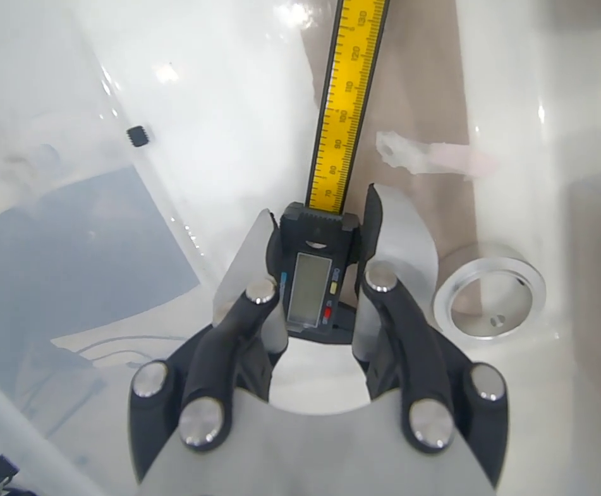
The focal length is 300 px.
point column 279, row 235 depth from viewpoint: 4.5 in
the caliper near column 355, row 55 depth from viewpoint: 3.5 in
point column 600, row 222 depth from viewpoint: 4.4 in
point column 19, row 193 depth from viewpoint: 6.4 in
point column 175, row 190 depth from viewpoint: 5.8 in
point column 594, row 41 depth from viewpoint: 3.5 in
